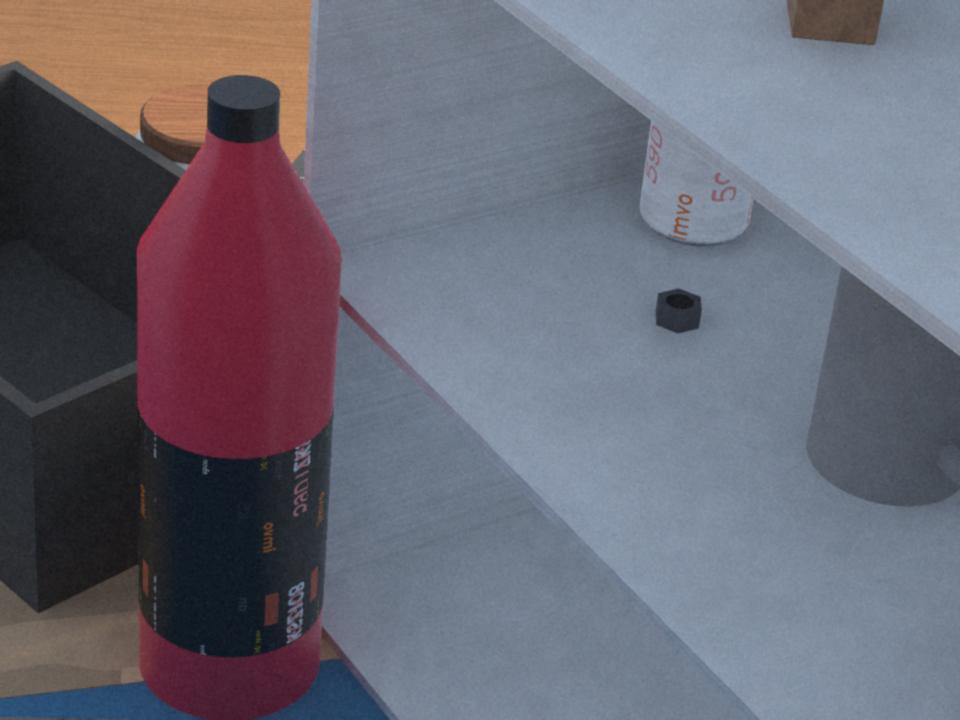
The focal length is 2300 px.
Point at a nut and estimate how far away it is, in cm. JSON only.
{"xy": [678, 310], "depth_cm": 102.3}
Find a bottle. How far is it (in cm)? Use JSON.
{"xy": [235, 420], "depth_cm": 99.0}
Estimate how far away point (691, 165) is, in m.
1.062
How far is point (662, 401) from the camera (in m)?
0.981
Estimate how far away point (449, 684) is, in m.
1.112
